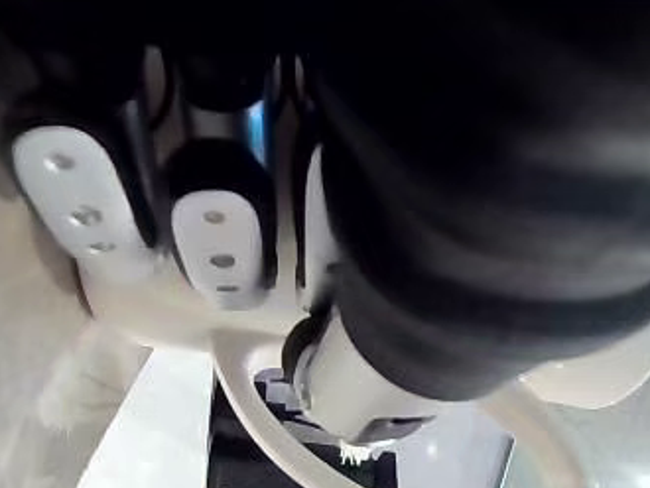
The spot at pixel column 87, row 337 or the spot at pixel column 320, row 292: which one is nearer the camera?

spot at pixel column 320, row 292

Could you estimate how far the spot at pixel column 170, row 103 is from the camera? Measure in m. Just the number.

0.091

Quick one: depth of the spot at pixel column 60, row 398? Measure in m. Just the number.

0.109

